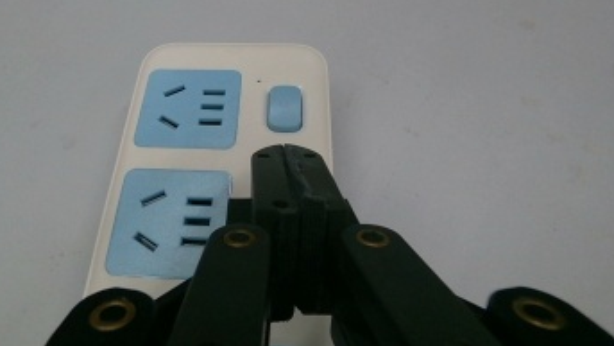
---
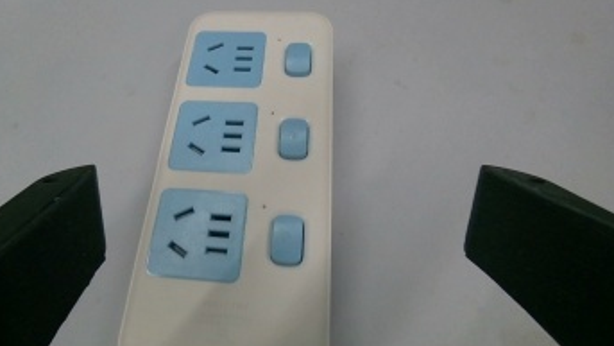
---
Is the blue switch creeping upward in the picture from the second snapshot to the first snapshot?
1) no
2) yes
2

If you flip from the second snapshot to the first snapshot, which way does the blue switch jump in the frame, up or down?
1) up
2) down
1

